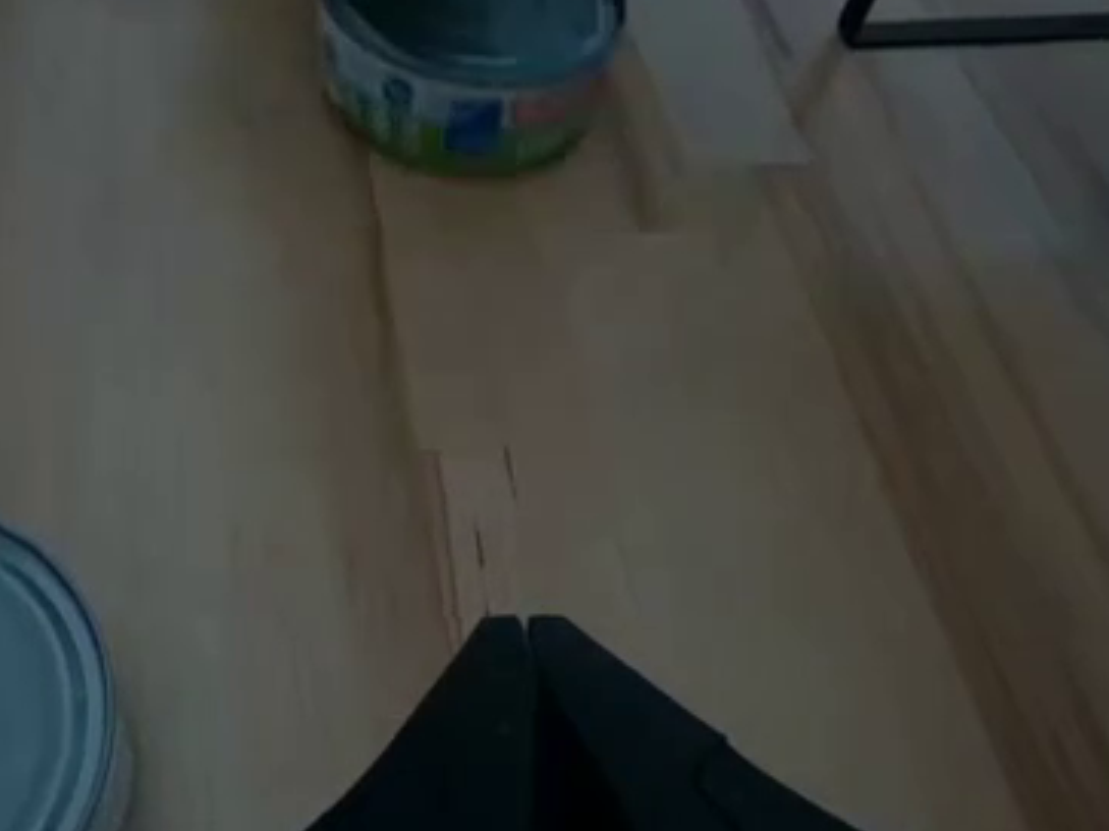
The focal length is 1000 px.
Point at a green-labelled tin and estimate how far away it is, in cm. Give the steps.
Position in the image: (468, 13)
Edge pixels: (325, 53), (609, 53)
Apparent span = 609 - 325 = 284 px
Actual span ≈ 7.6 cm
Depth = focal length · actual span / apparent span = 1000 · 7.6 / 284 = 26.8 cm
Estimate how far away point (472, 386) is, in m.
0.241
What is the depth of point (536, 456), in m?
0.232
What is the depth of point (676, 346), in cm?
25.4
